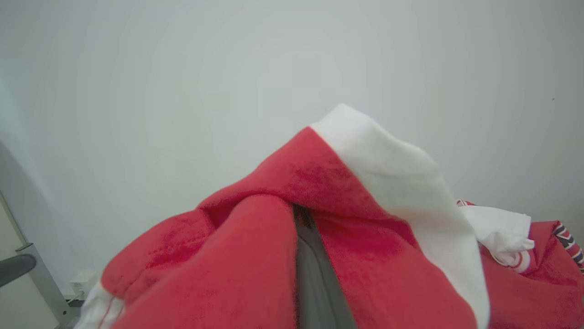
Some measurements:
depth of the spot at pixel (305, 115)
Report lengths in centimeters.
59.7 cm
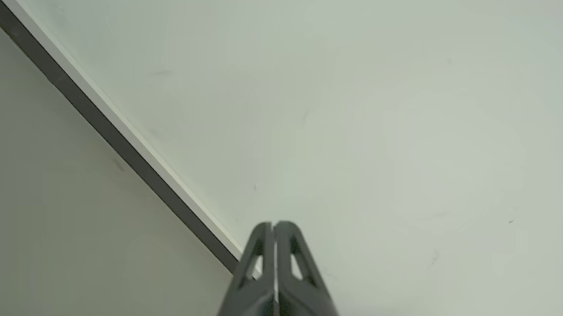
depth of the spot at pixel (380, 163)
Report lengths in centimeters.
69.8 cm
